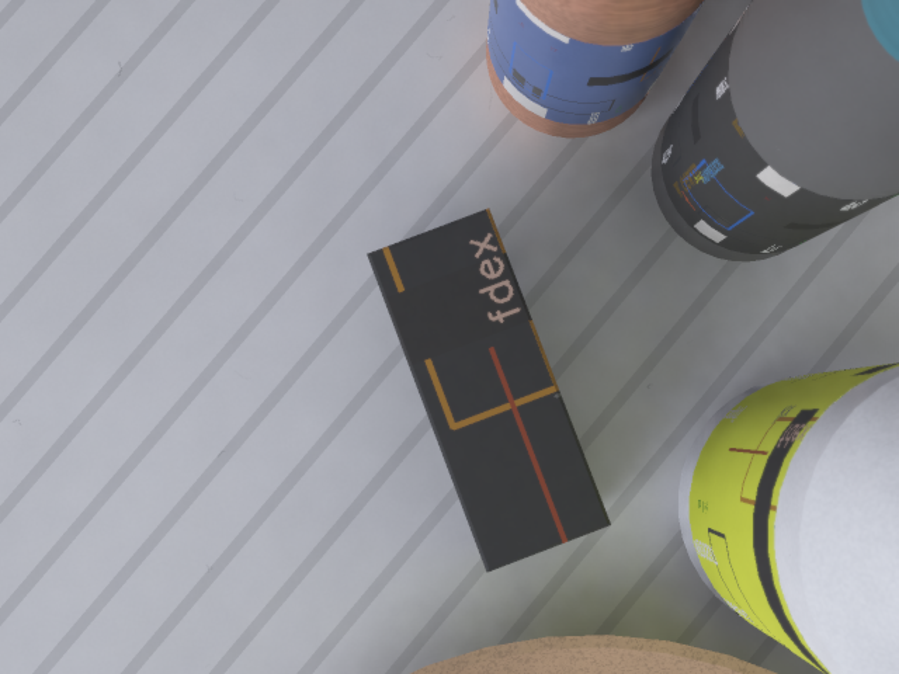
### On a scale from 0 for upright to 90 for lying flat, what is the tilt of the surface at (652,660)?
51°

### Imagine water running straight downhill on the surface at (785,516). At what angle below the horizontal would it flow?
90°

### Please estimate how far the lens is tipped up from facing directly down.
4°

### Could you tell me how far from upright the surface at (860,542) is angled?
33°

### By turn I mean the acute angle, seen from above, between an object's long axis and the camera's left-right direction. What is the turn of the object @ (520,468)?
69°

